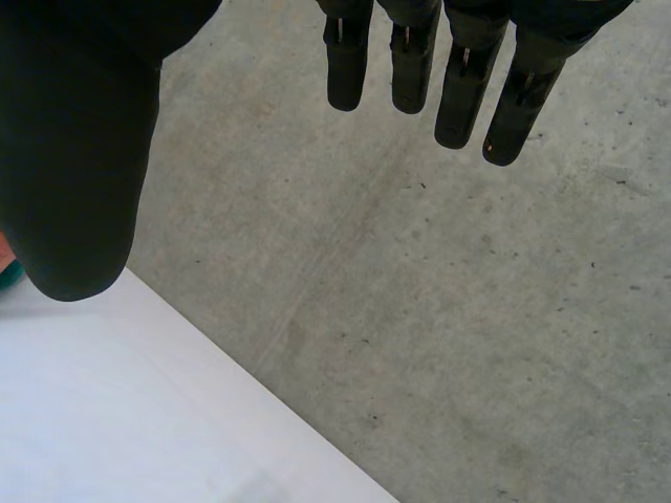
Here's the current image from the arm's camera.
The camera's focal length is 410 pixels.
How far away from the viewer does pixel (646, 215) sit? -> 22 in.
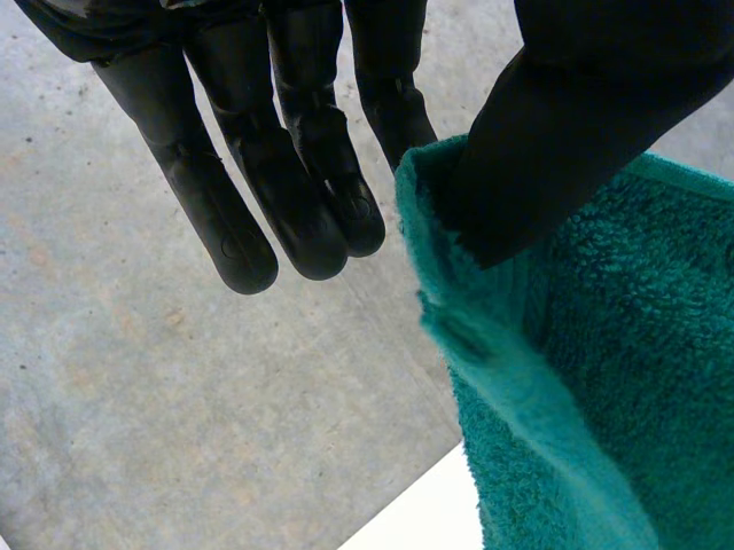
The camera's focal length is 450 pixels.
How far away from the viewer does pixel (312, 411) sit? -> 26 in.
